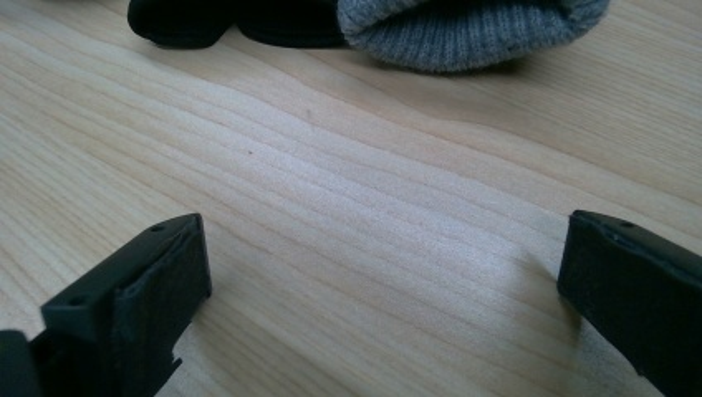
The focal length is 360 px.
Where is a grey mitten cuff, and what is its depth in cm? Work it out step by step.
Position in the image: (427, 35)
Opposite edges: (346, 36), (578, 36)
Apparent size = 578 - 346 = 232 px
Real size: about 7.0 cm
Distance = focal length * real size / apparent size = 360 * 7.0 / 232 = 10.9 cm
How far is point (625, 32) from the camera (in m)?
0.143
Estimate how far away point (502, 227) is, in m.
0.106
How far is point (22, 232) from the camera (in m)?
0.104
